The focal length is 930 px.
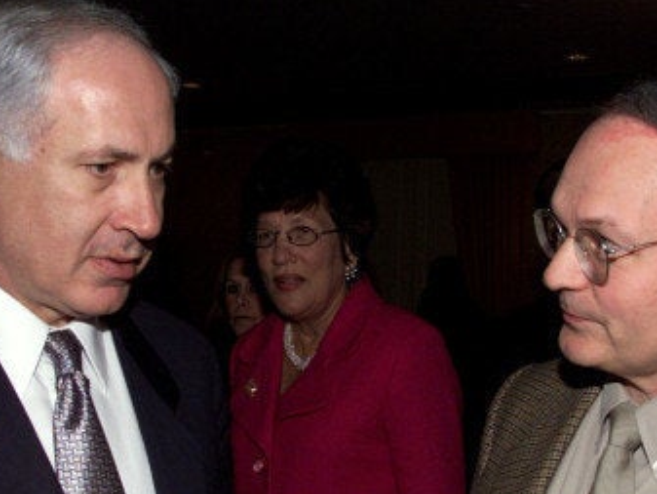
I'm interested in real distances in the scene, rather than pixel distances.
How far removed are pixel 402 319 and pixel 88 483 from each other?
1.26m

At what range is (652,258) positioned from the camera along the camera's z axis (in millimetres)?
1493

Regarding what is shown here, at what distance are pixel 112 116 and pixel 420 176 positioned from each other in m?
10.2

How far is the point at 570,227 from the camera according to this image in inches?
61.8

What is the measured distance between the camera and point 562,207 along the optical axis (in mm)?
1588

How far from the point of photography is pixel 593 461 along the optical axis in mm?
1691

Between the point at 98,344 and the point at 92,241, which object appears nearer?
the point at 92,241

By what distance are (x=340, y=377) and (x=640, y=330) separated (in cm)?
103

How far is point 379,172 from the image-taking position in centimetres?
1164

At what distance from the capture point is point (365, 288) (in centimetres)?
265

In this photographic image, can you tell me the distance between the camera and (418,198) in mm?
11418

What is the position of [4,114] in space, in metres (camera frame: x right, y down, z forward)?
(-0.45, -0.18, 1.30)

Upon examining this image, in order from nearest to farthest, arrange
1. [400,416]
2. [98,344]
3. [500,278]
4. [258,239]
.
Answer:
[98,344] → [400,416] → [258,239] → [500,278]

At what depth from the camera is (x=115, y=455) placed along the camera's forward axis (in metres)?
1.48

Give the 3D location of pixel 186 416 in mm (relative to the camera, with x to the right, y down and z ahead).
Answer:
(-248, 295, 1623)

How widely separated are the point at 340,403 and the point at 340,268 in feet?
1.50

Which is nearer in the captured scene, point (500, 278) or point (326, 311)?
point (326, 311)

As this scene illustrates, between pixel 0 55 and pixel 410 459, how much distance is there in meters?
1.39

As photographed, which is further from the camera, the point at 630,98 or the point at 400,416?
the point at 400,416

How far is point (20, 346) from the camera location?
137 cm

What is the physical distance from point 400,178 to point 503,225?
1.47 metres

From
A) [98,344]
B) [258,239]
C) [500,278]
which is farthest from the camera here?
[500,278]

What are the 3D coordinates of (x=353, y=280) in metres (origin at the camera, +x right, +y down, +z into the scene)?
(0.07, 0.10, 2.70)
